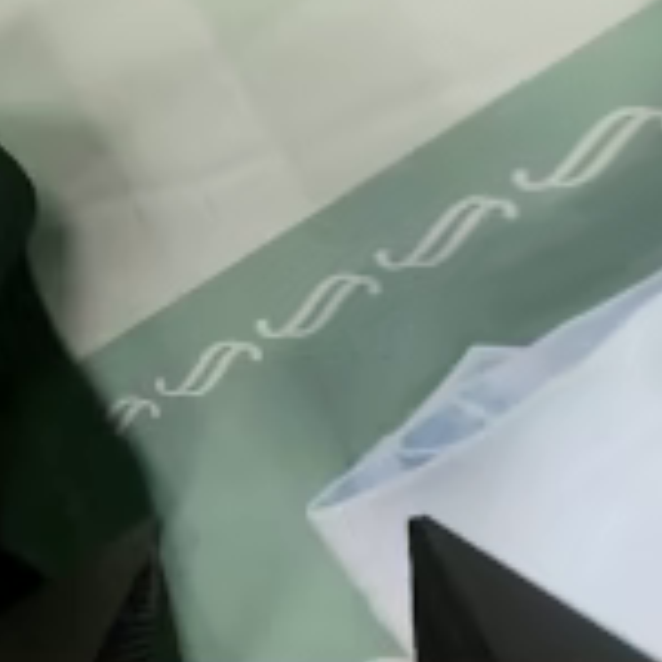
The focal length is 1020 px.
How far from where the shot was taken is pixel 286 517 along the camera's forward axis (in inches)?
10.23

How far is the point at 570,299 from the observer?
0.22 metres

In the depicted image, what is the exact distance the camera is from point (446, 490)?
9.19 inches

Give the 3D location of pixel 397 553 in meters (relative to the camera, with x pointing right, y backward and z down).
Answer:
(0.016, -0.245, 0.054)

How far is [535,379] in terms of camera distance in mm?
220

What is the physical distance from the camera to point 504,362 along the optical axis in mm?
222

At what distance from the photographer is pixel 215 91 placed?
23.4cm

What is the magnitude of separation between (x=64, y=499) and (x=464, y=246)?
0.12 meters

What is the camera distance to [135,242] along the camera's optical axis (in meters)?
0.25

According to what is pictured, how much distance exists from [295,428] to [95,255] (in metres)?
0.07

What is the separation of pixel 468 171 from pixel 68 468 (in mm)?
128

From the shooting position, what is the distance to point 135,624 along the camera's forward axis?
0.555 feet

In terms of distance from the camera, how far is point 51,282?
0.27 metres

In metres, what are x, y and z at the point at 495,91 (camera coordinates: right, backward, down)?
(0.034, -0.212, -0.049)

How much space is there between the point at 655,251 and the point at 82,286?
0.14 meters

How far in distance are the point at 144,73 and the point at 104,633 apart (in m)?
0.14

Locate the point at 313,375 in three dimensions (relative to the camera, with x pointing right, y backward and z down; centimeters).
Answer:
(-0.4, -24.4, 1.1)

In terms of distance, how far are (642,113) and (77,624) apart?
141mm
